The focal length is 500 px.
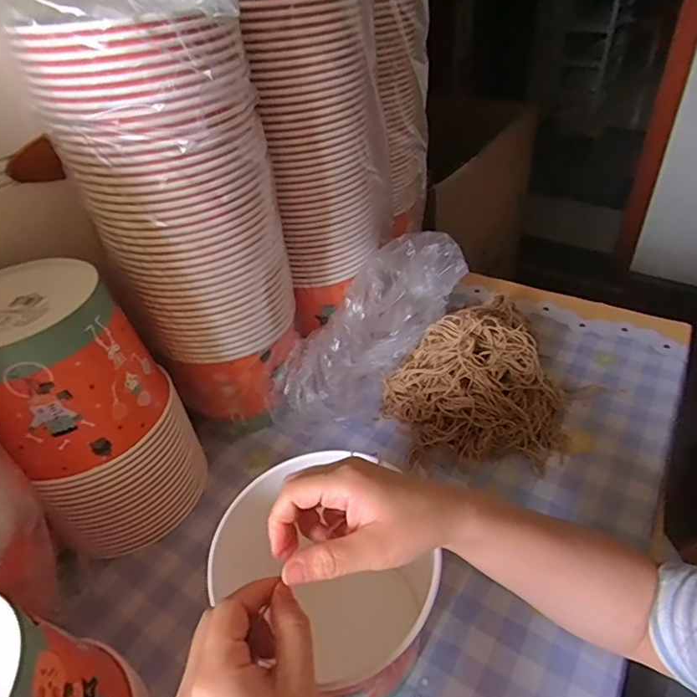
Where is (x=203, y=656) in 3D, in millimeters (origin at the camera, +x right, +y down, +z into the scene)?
(-70, 149, 252)

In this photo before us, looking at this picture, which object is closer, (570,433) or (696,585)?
(696,585)

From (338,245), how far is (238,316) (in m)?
0.171

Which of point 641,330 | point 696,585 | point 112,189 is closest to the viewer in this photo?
point 696,585

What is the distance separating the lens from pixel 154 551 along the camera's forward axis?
20.76 inches

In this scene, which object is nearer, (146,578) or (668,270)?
(146,578)

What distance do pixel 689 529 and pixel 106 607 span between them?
2.211m

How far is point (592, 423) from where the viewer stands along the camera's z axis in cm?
59.7

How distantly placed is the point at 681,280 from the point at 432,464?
7.385ft

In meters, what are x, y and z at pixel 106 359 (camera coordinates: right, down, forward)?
(-0.200, 0.009, 0.426)

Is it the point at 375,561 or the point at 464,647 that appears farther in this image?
the point at 464,647

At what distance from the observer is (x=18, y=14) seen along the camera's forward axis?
0.338 m

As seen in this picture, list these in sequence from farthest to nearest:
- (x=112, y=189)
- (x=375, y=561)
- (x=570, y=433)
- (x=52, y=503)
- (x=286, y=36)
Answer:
(x=570, y=433) → (x=52, y=503) → (x=286, y=36) → (x=112, y=189) → (x=375, y=561)

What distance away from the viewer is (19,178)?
1.504 ft

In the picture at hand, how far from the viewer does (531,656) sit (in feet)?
1.371

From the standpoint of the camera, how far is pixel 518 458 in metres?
0.558

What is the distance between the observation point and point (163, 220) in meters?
0.420

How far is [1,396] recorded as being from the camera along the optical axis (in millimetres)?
395

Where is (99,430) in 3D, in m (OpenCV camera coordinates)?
(-0.209, 0.069, 0.437)

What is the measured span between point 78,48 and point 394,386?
43.5 cm

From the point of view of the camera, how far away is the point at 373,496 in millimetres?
295

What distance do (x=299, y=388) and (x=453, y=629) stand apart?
0.283m

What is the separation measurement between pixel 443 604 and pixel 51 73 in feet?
1.719
